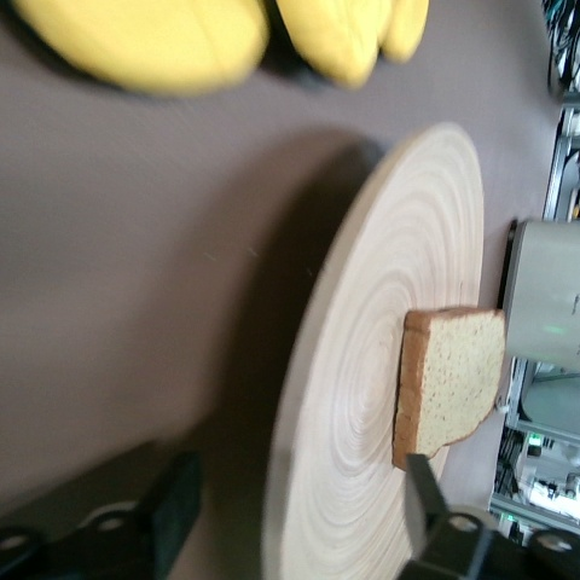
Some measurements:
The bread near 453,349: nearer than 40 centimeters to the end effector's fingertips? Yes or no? Yes
